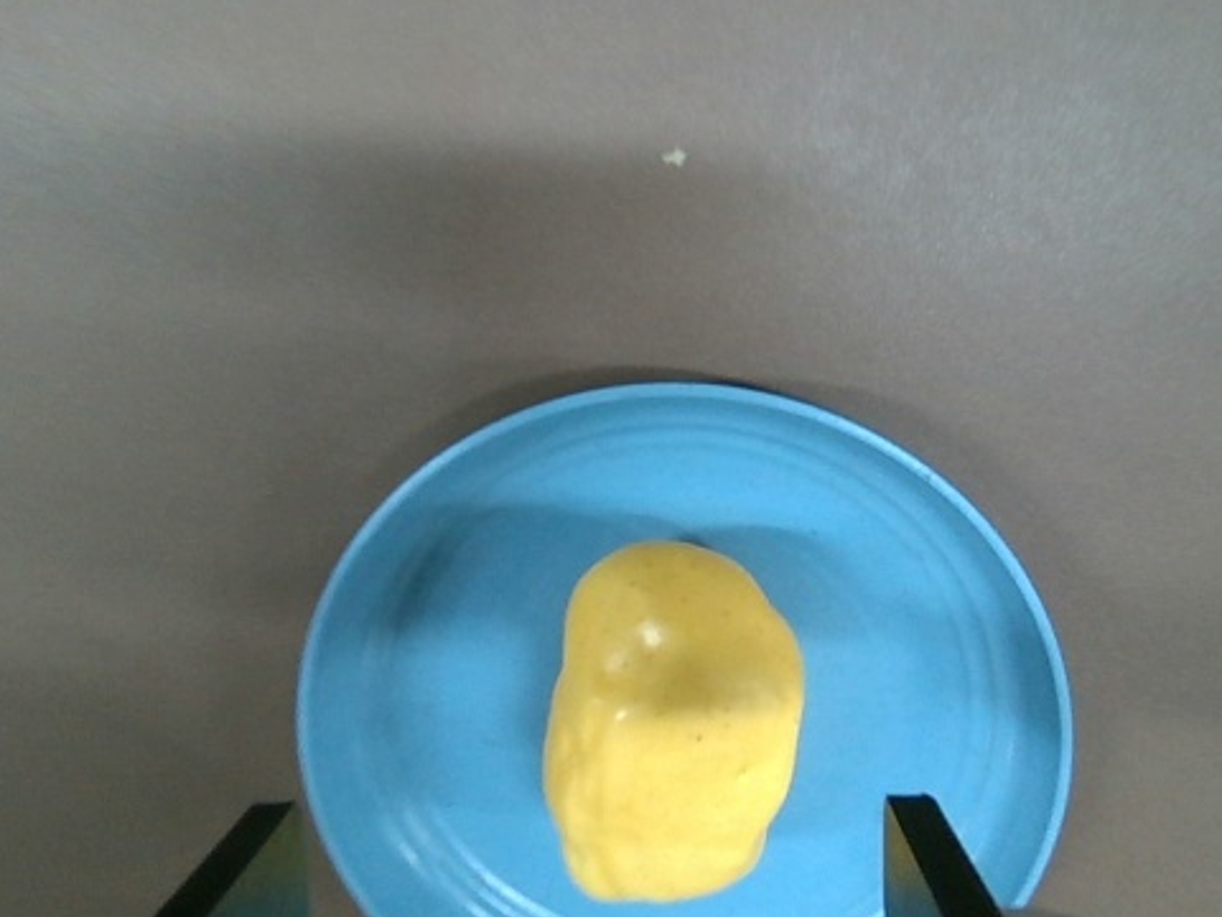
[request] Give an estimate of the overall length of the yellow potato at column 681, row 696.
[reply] 81 mm
